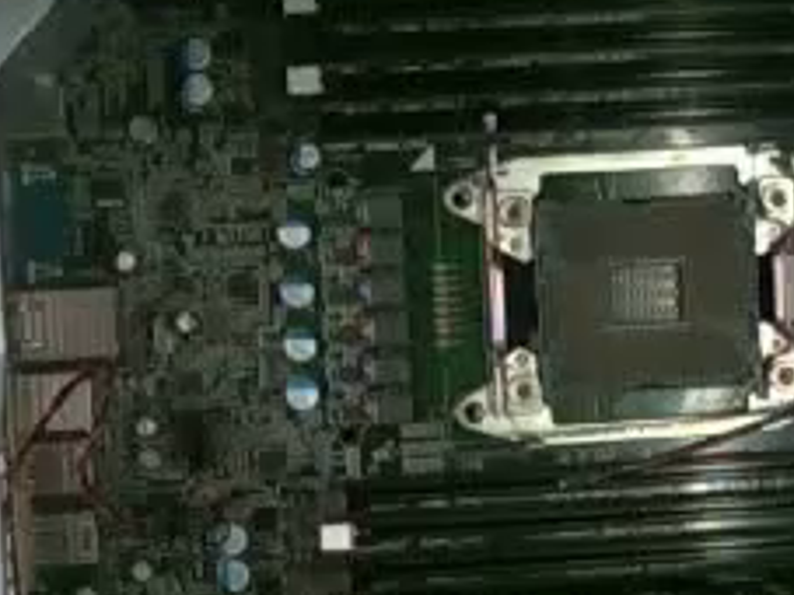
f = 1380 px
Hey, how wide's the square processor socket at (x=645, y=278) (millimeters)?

58

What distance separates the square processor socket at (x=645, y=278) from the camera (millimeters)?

360

